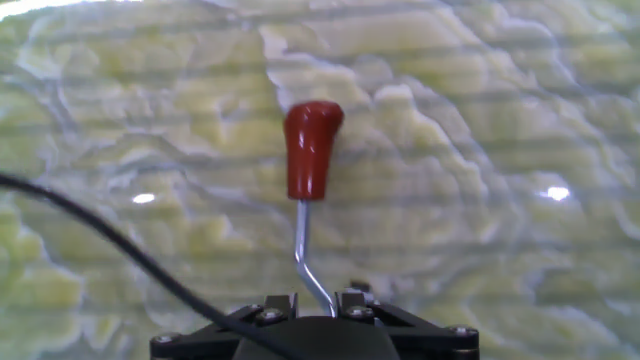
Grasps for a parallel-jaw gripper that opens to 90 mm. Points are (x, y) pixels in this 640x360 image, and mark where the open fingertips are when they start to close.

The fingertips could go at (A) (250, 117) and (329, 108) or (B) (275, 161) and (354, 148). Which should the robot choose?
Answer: B

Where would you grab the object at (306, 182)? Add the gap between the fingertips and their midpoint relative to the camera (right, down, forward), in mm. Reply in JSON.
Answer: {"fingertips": [[277, 195], [340, 203]], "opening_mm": 51, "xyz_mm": [-11, 19, 358]}

